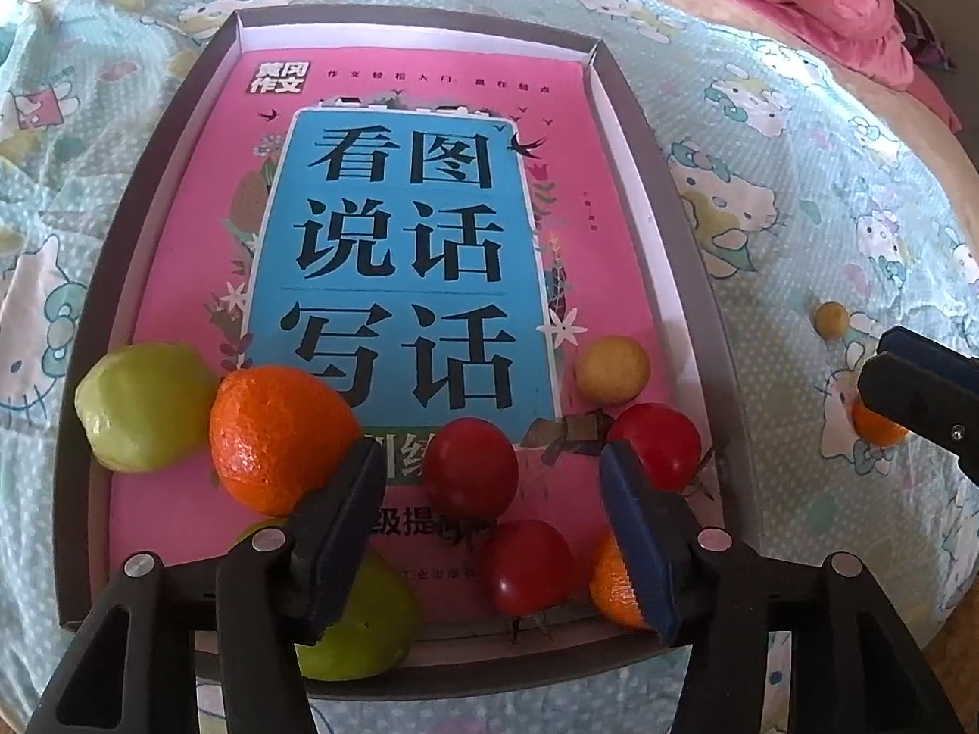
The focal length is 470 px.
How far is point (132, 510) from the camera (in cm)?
11.0
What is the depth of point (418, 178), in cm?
19.7
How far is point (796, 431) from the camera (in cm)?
19.4
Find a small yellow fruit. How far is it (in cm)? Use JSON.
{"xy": [613, 368], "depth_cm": 15.6}
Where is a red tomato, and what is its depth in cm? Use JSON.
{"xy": [470, 466], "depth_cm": 12.7}
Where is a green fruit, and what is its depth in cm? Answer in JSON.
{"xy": [142, 402], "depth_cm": 9.8}
